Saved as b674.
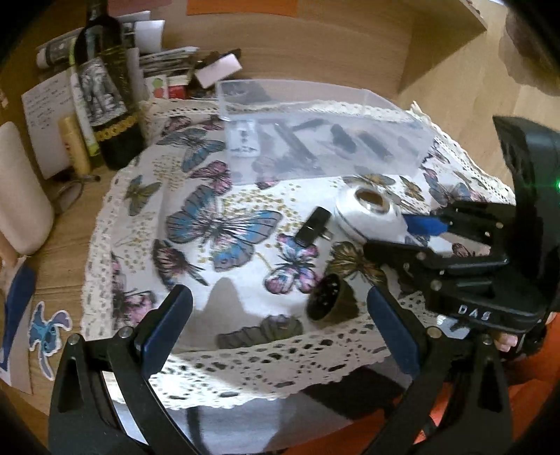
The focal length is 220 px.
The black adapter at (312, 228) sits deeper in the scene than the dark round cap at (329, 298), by 5.1 centimetres.
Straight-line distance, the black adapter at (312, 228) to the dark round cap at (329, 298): 6.7 centimetres.
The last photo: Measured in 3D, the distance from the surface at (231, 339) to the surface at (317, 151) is 17.7 centimetres.
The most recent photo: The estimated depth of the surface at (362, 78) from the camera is 40.6 centimetres.
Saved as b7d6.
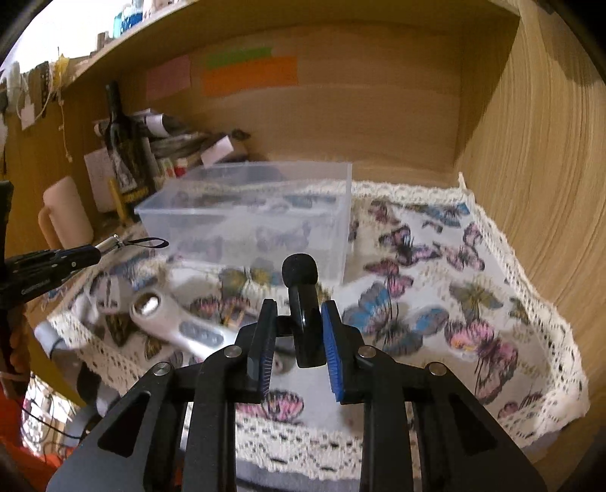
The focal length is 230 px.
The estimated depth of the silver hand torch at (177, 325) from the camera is 17.1 centimetres.
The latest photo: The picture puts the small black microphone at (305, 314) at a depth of 11.9 centimetres.
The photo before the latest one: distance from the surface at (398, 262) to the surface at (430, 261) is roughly 2.5 centimetres
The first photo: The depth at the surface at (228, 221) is 17.6 centimetres.
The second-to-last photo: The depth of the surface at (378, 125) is 18.6 centimetres.
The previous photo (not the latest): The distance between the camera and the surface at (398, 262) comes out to 12.9 centimetres.
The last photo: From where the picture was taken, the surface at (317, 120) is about 40.0 centimetres away.
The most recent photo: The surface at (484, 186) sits 26.0 centimetres from the camera.
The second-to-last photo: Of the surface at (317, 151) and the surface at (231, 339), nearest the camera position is the surface at (231, 339).
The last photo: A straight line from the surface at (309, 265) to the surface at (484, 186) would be 32.4 centimetres long.
